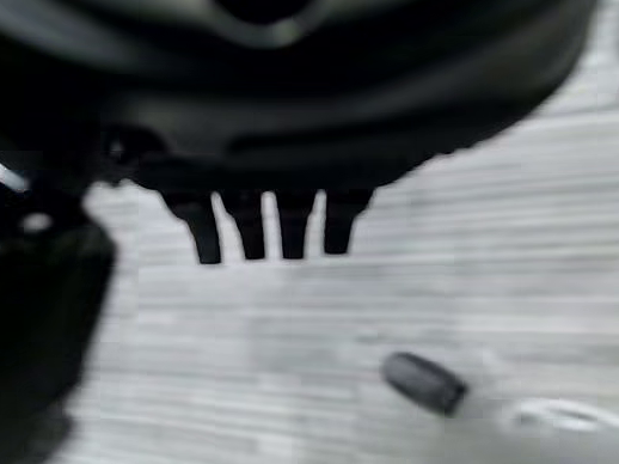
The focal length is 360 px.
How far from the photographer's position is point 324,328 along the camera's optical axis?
2.150 feet

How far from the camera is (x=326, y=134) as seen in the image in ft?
0.204

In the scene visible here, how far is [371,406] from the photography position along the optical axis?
60.0cm

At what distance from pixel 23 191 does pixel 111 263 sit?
3.4cm

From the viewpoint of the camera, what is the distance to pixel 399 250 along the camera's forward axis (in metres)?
0.636

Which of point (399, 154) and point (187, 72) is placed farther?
point (399, 154)

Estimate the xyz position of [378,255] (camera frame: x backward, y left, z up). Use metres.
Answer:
(-0.647, -0.121, -0.043)

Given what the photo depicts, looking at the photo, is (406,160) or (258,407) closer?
(406,160)

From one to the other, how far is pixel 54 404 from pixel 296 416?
0.605 m

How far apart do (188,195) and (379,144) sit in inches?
2.43

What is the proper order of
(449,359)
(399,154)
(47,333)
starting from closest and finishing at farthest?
1. (399,154)
2. (47,333)
3. (449,359)

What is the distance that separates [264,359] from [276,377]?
1.62 inches

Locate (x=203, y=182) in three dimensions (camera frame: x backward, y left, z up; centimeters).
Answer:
(-8.2, 2.4, 1.1)

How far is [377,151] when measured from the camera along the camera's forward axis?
0.069m

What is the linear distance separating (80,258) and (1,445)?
7.5 centimetres

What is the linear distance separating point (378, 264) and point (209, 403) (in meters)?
0.446

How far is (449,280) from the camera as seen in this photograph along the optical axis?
600 millimetres

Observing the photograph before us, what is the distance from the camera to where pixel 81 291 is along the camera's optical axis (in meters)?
0.095

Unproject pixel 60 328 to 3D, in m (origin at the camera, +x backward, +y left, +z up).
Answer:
(-0.099, 0.072, -0.028)

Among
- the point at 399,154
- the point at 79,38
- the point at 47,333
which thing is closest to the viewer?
the point at 79,38

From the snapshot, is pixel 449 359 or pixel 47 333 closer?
pixel 47 333

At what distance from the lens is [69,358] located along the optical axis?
0.359 ft

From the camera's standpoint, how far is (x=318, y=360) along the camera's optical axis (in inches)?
25.52
